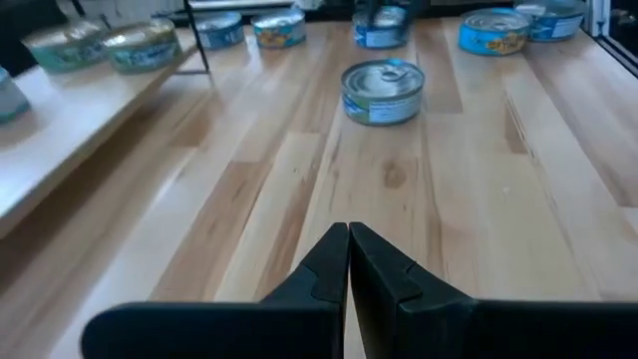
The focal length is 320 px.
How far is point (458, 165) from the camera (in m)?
0.272
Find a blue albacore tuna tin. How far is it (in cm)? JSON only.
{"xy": [220, 29], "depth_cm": 51.8}
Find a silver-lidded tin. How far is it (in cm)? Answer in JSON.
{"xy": [280, 25], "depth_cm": 49.0}
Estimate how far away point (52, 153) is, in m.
0.266
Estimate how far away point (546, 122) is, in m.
0.302
